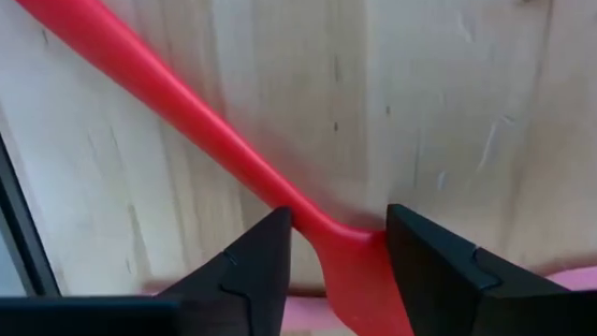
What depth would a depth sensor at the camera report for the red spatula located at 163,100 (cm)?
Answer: The red spatula located at 163,100 lies at roughly 9.3 cm from the camera.
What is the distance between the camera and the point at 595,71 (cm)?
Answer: The point at 595,71 has a depth from the camera of 7.0 cm.
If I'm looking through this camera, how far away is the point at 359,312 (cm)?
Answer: The z-distance from the camera to the point at 359,312 is 11.2 cm.
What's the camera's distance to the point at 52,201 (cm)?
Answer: The distance from the camera to the point at 52,201 is 12.4 cm.
